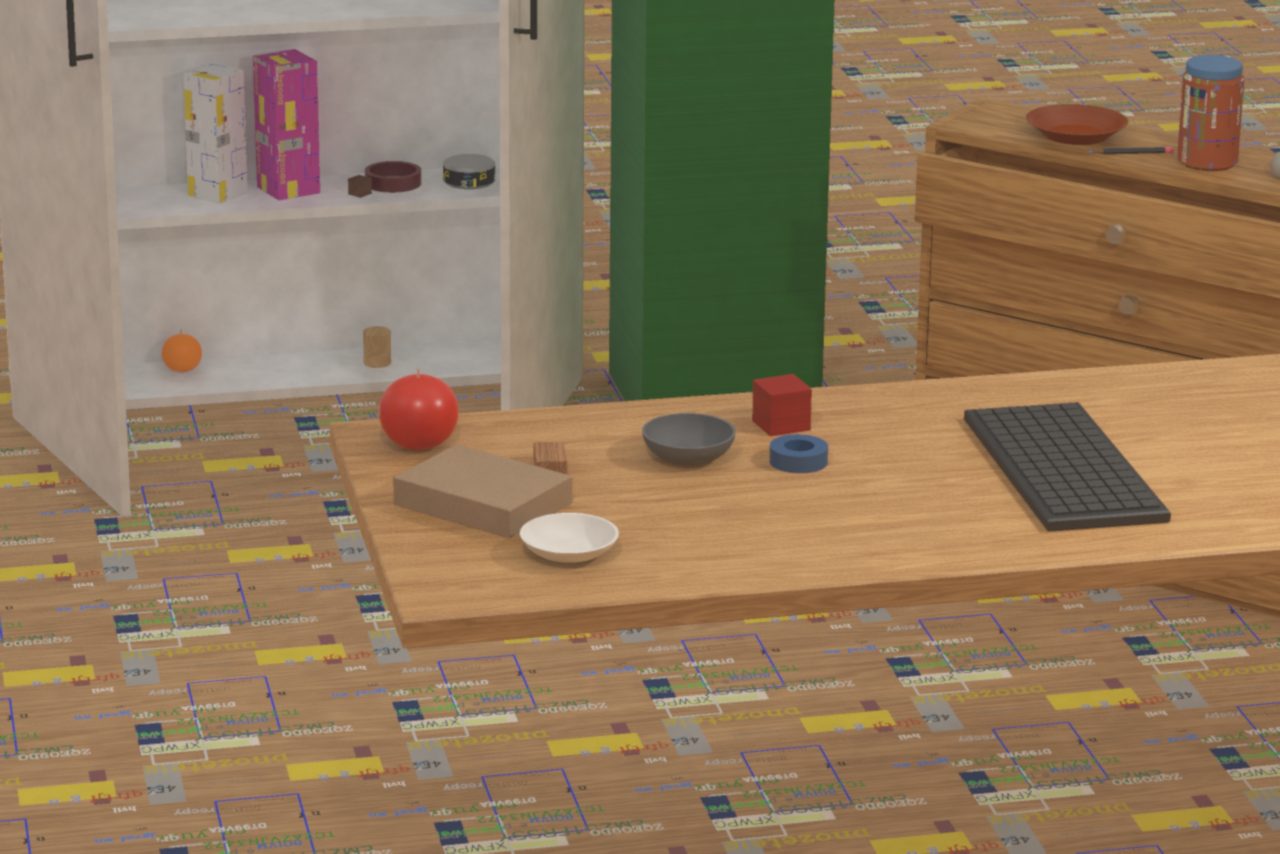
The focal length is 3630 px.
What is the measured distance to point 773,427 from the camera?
12.680 feet

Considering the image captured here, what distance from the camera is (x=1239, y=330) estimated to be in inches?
196.45

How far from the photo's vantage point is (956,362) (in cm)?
525.8

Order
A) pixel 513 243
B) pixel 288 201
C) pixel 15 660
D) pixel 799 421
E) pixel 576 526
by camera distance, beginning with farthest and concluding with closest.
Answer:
pixel 288 201
pixel 513 243
pixel 15 660
pixel 799 421
pixel 576 526

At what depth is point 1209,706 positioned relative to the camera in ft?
15.932

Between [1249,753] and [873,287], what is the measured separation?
5.898 feet

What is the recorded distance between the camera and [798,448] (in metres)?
3.815

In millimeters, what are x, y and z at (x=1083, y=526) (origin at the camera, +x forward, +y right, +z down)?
(3647, 446, 100)

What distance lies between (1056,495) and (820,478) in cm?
24.9

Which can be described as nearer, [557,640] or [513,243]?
[557,640]

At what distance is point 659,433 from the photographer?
150.83 inches

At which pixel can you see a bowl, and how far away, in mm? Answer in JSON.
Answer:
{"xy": [569, 536], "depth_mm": 3609}

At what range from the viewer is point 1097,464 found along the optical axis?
12.351 ft

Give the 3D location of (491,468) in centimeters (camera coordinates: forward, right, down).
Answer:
(370.1, -15.2, 4.2)

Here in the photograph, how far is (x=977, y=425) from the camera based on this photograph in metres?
3.867

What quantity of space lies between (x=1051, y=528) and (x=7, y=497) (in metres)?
2.277

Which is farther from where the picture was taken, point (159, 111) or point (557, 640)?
point (159, 111)

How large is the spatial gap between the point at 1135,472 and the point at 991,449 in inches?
6.24
